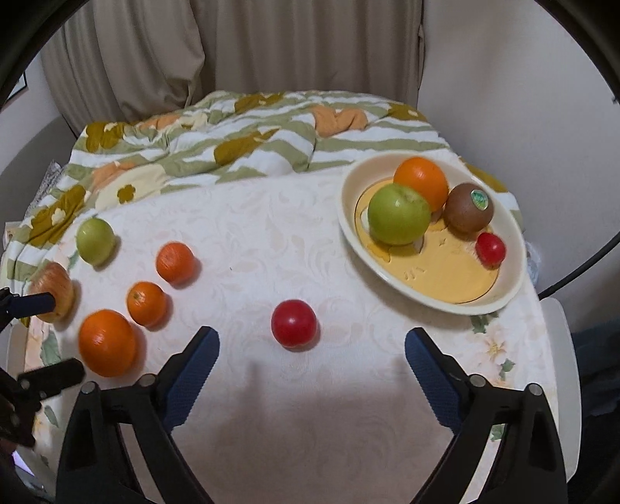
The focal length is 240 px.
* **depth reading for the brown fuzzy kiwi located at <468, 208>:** 18 centimeters.
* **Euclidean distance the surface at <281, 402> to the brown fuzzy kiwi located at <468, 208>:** 23 centimeters.
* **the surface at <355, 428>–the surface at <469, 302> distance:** 13 centimeters.
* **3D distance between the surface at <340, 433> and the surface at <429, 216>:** 17 centimeters.
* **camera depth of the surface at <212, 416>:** 13 centimeters.
